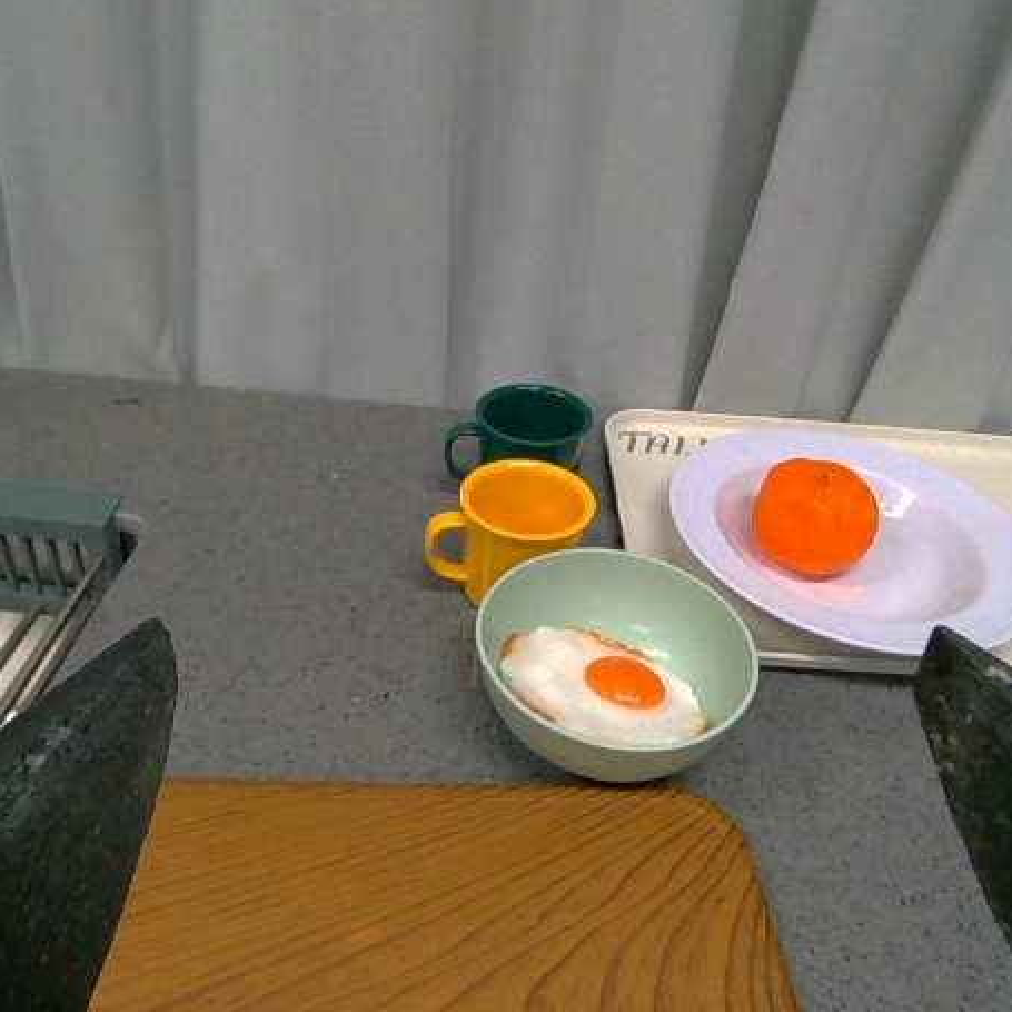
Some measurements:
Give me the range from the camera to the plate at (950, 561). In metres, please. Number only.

0.578

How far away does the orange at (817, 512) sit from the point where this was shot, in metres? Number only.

0.527

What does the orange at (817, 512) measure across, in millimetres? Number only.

72

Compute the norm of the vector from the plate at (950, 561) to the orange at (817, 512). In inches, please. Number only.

4.9

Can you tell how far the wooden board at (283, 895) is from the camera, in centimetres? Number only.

35.2

